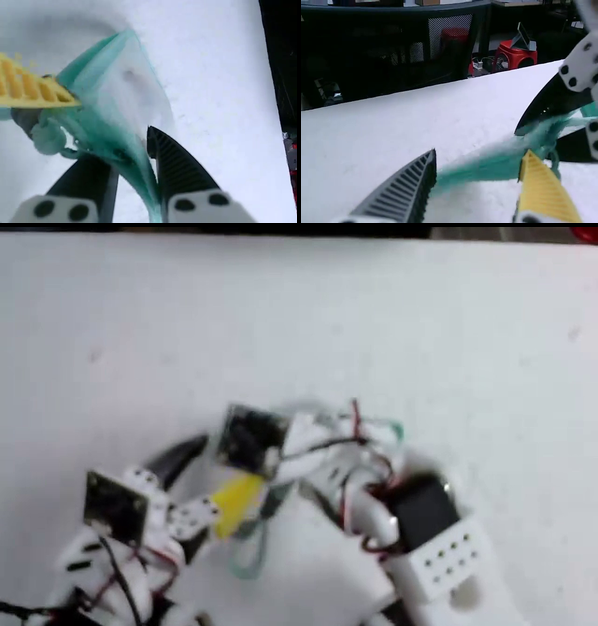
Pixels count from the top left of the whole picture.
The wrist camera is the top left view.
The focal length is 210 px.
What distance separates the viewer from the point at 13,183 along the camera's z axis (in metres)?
0.229

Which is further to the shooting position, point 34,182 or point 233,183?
point 233,183

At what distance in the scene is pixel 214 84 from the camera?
384 mm

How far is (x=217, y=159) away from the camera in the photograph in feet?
1.221

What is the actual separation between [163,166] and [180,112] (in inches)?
9.39

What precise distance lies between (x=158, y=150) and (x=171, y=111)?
206 millimetres

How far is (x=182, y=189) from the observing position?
90 millimetres

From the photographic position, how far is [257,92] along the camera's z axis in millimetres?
439

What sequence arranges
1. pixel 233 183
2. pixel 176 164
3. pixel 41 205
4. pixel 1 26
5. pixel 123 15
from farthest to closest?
pixel 233 183 > pixel 123 15 > pixel 1 26 > pixel 176 164 > pixel 41 205

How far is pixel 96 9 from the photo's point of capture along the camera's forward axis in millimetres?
291

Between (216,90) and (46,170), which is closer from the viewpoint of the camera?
(46,170)

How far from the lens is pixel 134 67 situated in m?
0.276

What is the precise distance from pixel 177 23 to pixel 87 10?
15.0 centimetres

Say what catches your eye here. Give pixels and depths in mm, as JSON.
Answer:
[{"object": "table", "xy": [209, 69], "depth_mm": 380}]

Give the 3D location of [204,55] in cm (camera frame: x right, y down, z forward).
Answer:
(9.2, -10.1, 37.8)

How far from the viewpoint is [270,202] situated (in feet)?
1.404

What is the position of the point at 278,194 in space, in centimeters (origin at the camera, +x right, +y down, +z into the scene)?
(26.5, 17.5, 44.2)

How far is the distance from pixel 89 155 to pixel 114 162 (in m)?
0.014
